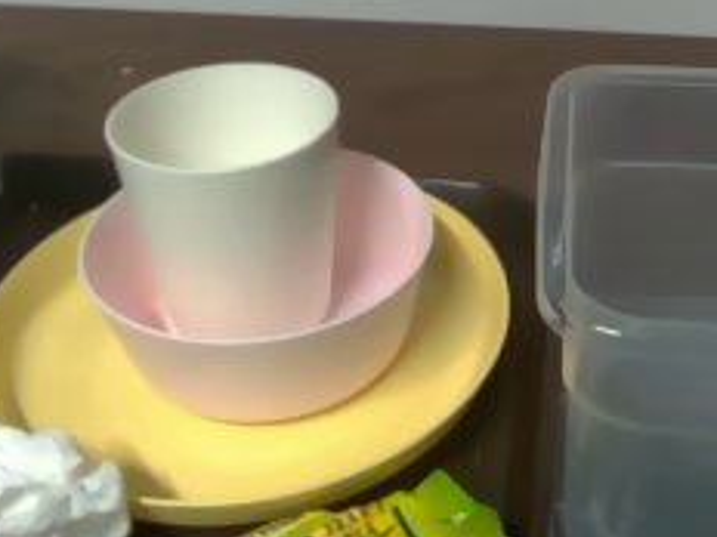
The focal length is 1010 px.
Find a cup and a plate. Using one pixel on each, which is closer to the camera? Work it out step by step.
Cup: at (224, 131), depth ~ 34.8 cm
Plate: at (217, 473), depth ~ 30.8 cm
Comparison: 30.8 < 34.8
Closer: plate
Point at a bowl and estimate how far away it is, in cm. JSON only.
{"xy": [279, 378], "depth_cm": 30.8}
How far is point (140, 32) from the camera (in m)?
0.621
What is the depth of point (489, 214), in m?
0.434
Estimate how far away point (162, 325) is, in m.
0.335
